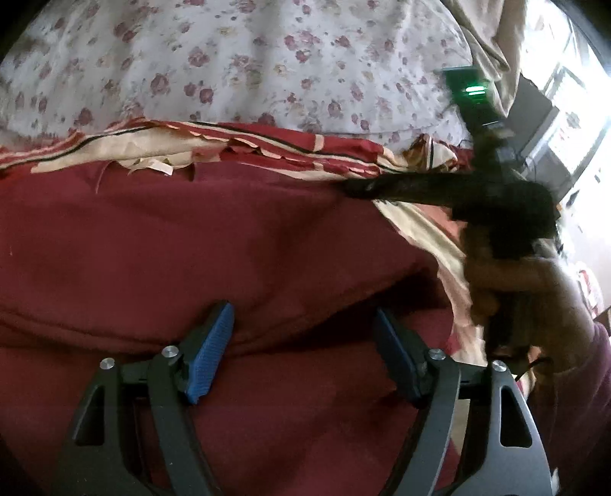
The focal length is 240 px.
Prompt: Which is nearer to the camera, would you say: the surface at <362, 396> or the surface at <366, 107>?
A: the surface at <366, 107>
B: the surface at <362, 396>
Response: B: the surface at <362, 396>

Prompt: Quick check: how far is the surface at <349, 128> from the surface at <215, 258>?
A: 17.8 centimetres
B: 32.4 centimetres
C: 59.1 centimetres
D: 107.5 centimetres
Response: B: 32.4 centimetres

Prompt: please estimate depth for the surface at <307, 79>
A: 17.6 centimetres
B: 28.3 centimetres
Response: B: 28.3 centimetres

